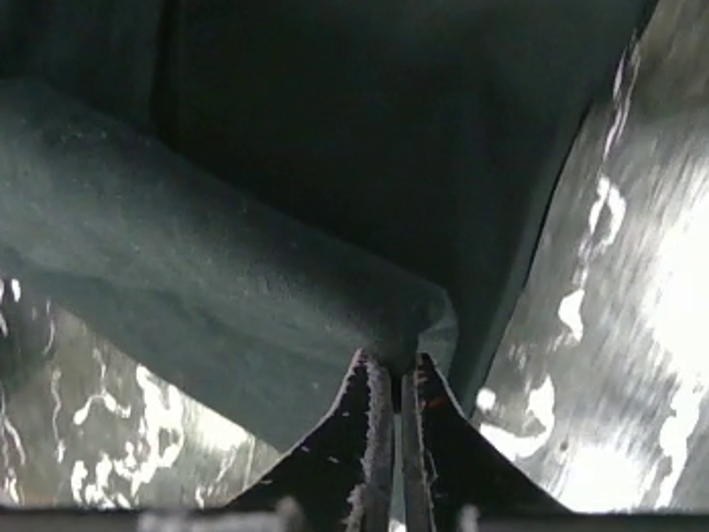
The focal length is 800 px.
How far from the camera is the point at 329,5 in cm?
21.4

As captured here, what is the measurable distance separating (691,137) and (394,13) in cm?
8.0

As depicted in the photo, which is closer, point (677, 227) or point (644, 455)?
point (677, 227)

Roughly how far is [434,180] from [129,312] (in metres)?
0.141

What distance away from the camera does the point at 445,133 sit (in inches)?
8.21

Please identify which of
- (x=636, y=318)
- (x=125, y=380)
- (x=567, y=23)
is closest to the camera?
(x=567, y=23)

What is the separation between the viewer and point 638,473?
22.5cm

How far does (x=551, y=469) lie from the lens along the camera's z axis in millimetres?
243

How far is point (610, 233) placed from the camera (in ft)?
0.650

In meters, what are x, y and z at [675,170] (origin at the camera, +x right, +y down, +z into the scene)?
(0.075, -0.022, 0.181)

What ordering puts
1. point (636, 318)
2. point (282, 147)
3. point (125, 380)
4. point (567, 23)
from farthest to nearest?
point (125, 380) > point (282, 147) > point (636, 318) > point (567, 23)

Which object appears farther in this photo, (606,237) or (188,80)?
(188,80)

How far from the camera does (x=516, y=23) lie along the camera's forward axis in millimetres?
187

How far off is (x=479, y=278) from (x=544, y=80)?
0.191 feet

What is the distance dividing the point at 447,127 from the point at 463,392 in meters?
0.082

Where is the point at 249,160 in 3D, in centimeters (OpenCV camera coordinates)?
(-3.2, -3.3, 24.9)

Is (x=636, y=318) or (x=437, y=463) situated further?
(x=636, y=318)

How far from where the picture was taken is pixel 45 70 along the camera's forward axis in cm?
28.3

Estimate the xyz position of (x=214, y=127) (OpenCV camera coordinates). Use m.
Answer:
(-0.043, -0.043, 0.252)

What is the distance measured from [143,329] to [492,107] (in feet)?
0.548

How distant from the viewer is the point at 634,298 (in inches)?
7.94

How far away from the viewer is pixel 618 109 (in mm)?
183

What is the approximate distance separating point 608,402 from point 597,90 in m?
0.089
